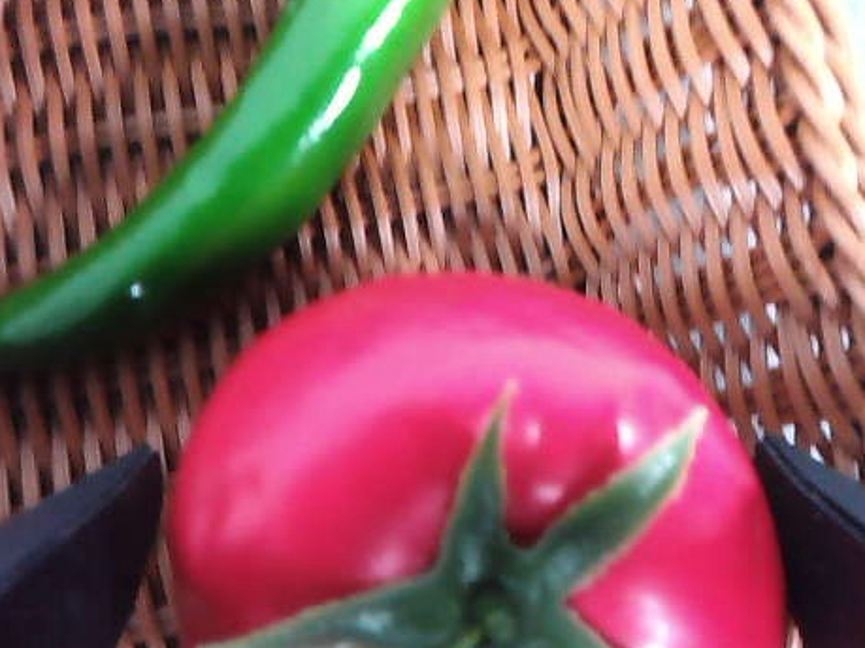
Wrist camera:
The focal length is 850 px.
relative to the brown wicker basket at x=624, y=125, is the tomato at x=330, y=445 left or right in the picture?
Left.

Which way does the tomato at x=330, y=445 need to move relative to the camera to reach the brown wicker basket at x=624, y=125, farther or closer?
Farther.

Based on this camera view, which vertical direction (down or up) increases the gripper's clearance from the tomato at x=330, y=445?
Down.

